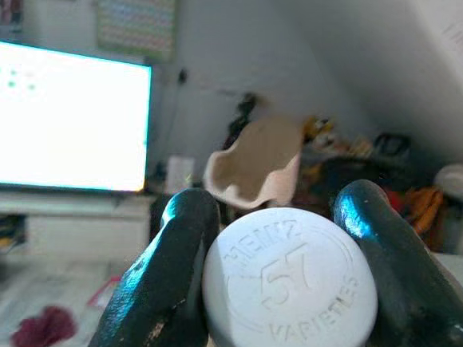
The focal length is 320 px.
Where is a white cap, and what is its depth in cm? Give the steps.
Position in the image: (291, 298)
Edges: (203, 295), (376, 295)
Span in pixels = 376 - 203 = 173 px
Actual span ≈ 3.6 cm
Distance from the camera = focal length * actual span / span in pixels = 320 * 3.6 / 173 = 6.7 cm
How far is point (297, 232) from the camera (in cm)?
7.5
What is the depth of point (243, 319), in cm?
6.3
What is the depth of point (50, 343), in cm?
105.8
